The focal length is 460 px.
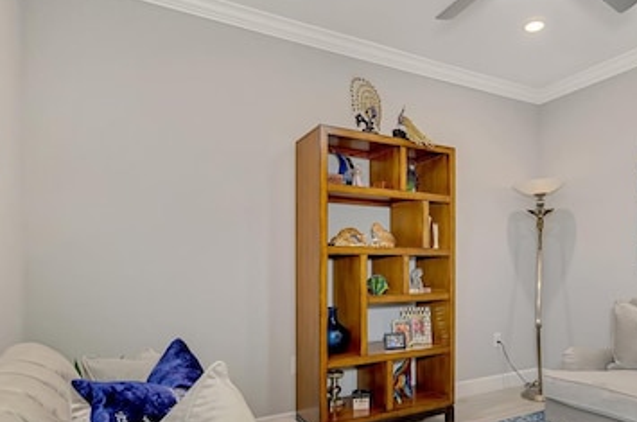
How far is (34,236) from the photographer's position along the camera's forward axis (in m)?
2.75

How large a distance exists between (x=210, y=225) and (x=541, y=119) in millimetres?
3072

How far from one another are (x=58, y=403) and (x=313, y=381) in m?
1.73

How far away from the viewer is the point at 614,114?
3369mm

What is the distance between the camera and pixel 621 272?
10.4 ft

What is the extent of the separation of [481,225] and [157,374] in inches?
117

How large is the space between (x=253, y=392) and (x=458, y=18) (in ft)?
9.04

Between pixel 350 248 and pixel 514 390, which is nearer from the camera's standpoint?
pixel 350 248

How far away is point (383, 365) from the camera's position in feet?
9.86

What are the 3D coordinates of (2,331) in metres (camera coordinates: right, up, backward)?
(-1.28, -0.53, -2.21)

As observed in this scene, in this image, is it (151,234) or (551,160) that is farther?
(551,160)

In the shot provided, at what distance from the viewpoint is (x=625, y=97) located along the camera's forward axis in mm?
3293

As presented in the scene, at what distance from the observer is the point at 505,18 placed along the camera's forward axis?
296 cm

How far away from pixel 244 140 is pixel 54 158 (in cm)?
99

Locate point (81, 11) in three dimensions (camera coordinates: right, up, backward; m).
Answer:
(-1.21, 1.04, -2.96)

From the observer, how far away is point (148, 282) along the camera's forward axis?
2.91m

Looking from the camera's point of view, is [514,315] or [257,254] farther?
[514,315]

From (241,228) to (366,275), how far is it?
0.86 m

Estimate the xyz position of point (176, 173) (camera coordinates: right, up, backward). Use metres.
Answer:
(-0.79, 0.20, -3.03)

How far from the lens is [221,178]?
3111 mm

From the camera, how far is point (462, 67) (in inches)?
147
